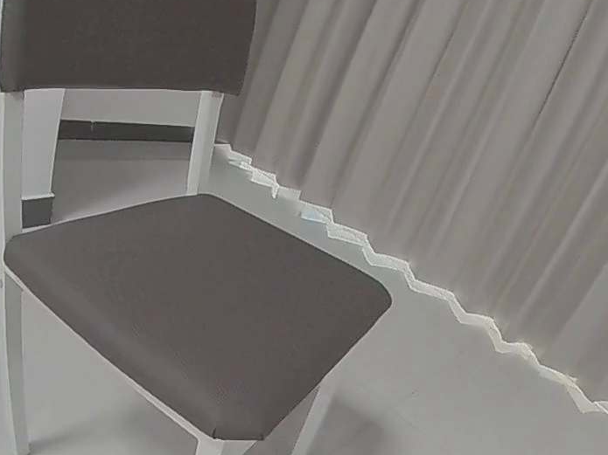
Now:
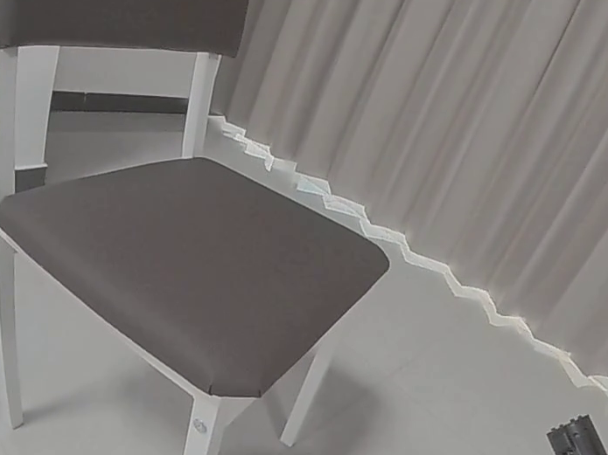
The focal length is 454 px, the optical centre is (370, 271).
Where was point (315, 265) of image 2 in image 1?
[318, 305]
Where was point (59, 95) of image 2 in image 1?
[66, 124]
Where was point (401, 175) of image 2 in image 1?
[405, 205]
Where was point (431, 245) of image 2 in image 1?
[435, 273]
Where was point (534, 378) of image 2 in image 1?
[540, 405]
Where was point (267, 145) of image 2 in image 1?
[272, 173]
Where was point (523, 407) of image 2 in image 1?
[528, 435]
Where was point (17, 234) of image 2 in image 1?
[24, 274]
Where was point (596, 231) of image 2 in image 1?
[598, 258]
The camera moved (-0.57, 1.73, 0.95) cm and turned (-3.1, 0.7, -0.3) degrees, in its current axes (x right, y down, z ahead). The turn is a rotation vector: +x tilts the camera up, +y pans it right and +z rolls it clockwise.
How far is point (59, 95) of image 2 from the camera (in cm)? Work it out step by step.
Match in image 1: (66, 124)
Lens distortion: too large to triangulate
Depth ~ 163.5 cm
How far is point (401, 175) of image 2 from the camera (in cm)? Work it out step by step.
Match in image 1: (405, 205)
Lens distortion: small
Without the rotation = (405, 205) rotated by (3.1, -0.7, 0.3) degrees = (400, 180)
Shift in y = 180 - 175 = 5 px, too small to triangulate
Depth ~ 176.9 cm
